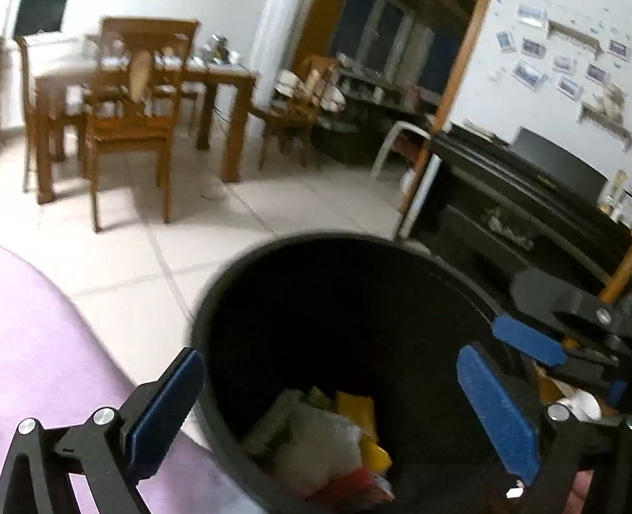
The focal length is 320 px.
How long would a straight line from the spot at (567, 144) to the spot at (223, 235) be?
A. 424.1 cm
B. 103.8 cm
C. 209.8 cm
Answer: C. 209.8 cm
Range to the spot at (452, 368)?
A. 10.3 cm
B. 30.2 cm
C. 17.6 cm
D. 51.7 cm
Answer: B. 30.2 cm
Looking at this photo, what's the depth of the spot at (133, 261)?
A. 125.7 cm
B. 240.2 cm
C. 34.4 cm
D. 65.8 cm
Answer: A. 125.7 cm
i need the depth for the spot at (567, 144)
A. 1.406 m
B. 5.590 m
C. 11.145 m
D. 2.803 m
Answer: A. 1.406 m
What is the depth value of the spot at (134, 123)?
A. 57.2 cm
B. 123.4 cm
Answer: B. 123.4 cm
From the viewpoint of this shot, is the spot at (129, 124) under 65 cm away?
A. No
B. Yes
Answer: A. No
